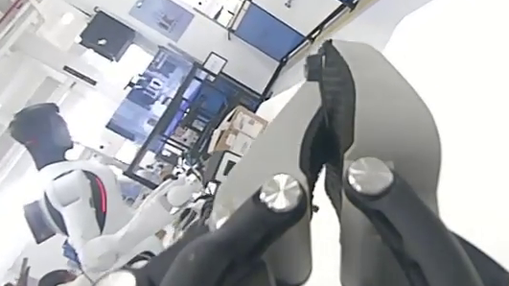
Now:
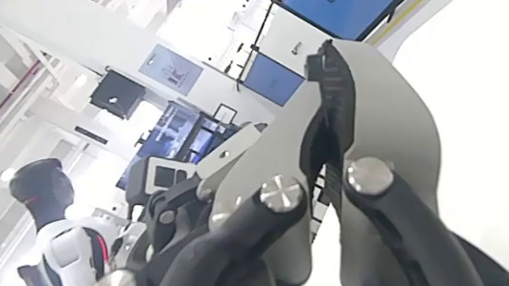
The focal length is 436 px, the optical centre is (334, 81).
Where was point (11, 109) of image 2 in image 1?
out of view
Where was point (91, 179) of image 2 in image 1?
[79, 117]
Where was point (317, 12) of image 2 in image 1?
out of view
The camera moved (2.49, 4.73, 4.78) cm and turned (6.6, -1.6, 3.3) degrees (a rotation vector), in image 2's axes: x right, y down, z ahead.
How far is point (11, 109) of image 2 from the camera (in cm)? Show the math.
Match in image 1: out of view, so can't triangulate
Depth by eye ≈ 693.2 cm
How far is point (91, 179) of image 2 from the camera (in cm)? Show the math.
Match in image 1: (79, 117)
Lens distortion: too large to triangulate
Depth by eye ≈ 616.3 cm
